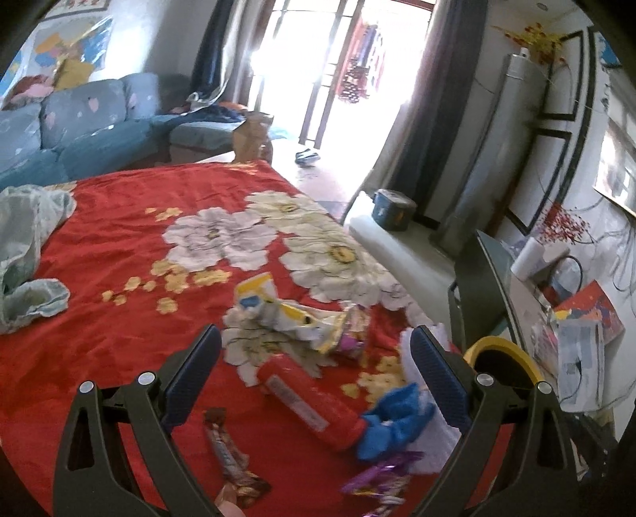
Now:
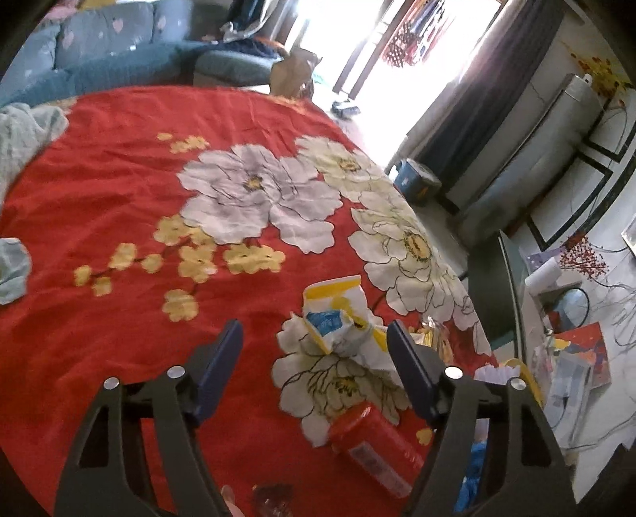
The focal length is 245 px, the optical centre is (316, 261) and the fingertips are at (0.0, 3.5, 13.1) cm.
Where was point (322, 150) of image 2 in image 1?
[267, 201]
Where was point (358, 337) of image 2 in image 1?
[272, 310]
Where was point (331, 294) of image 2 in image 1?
[252, 287]
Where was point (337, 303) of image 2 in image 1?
[256, 291]
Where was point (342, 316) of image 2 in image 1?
[259, 298]
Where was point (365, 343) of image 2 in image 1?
[279, 315]
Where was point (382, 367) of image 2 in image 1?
[289, 328]
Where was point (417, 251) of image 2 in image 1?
[341, 257]
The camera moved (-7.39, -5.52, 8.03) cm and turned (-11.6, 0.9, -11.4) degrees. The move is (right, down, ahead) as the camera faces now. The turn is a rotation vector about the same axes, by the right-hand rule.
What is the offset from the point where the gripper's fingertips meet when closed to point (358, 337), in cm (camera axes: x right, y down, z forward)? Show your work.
In image 1: (272, 310)
Lens distortion: small
With the camera's turn undone = (272, 310) rotated by (11.6, -0.9, 11.4) degrees = (265, 250)
Disparity in x = 265 − 358 = -93 px
Pixels from centre = 265 − 316 = -51 px
Depth = (focal length × move right − pixels from centre × move ahead) ÷ disparity = (245 × (-7.39) − (-51) × 8.03) ÷ (-93) = (-1810.55 − (-409.53)) ÷ (-93) = -1401.02 ÷ (-93) = 15.1 cm
Right of the camera ≈ 2.7 cm
Down from the camera ≈ 4.9 cm
Offset = (right, down, depth) − fingertips = (2.7, 4.9, 15.1) − (0.0, 3.5, 13.1) = (2.7, 1.4, 2.0) cm
Between the fingers? no
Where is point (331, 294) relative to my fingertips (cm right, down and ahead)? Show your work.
In image 1: (252, 287)
Lens distortion: small
With the camera's turn undone = (252, 287) rotated by (11.6, -0.9, 11.4) degrees = (249, 224)
Disparity in x = 249 − 331 = -82 px
Pixels from centre = 249 − 316 = -67 px
Depth = (focal length × move right − pixels from centre × move ahead) ÷ disparity = (245 × (-7.39) − (-67) × 8.03) ÷ (-82) = (-1810.55 − (-538.01)) ÷ (-82) = -1272.54 ÷ (-82) = 15.5 cm
Right of the camera = (x − centre x) × depth ÷ focal length = (331 − 316) × 15.5 ÷ 245 = 0.9 cm
Down from the camera = (y − centre y) × depth ÷ focal length = (294 − 261) × 15.5 ÷ 245 = 2.1 cm
Offset = (right, down, depth) − fingertips = (0.9, 2.1, 15.5) − (0.0, 3.5, 13.1) = (0.9, -1.4, 2.4) cm
Between the fingers? no
